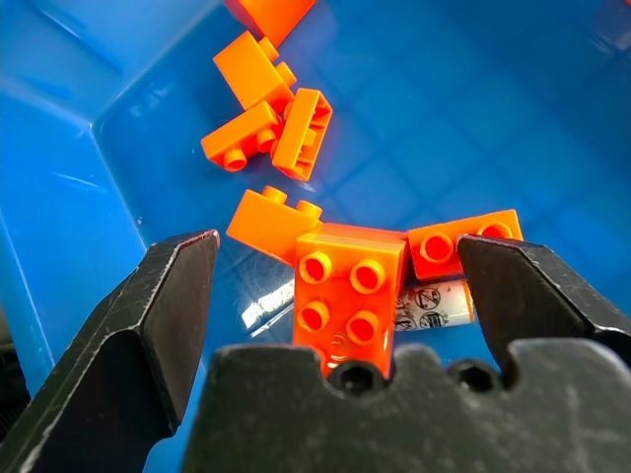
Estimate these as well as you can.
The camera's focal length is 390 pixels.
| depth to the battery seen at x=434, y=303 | 119 mm |
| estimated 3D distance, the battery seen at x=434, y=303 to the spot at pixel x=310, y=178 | 67 mm |
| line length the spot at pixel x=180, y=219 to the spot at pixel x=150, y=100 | 64 mm |
